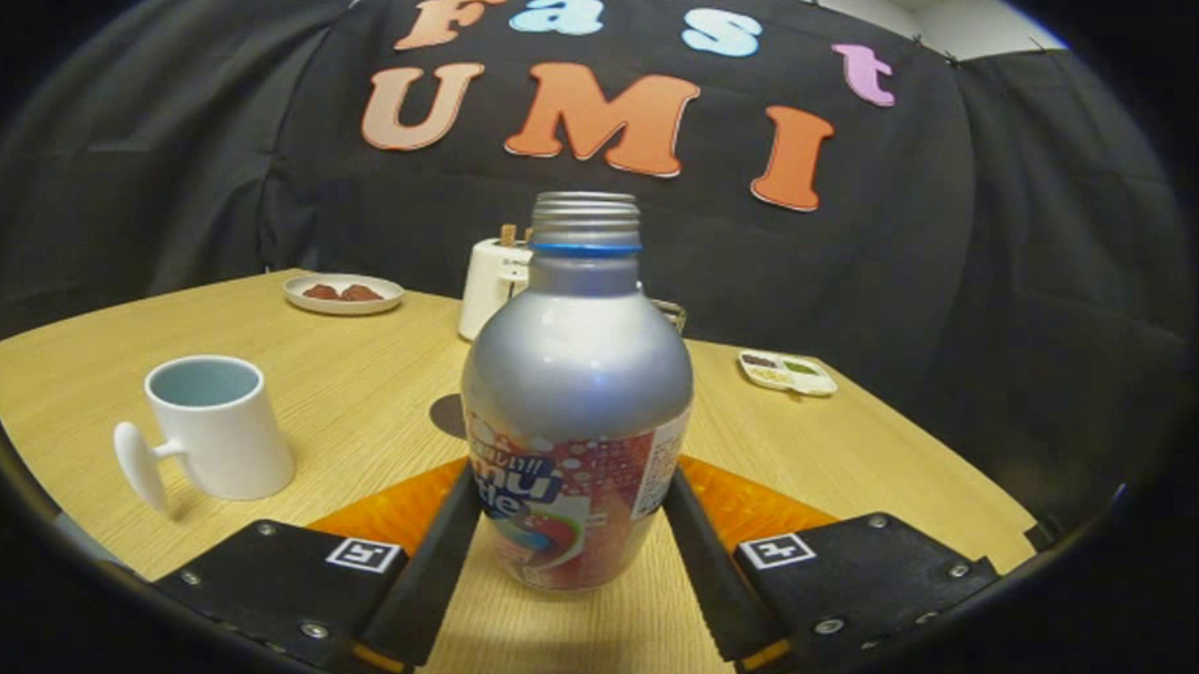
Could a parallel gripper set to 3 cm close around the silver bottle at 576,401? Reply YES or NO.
NO.
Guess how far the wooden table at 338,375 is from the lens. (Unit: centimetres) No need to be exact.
Close to 40 cm.
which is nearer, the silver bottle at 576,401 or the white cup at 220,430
The silver bottle is nearer.
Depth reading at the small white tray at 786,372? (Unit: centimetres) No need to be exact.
Around 61 cm.
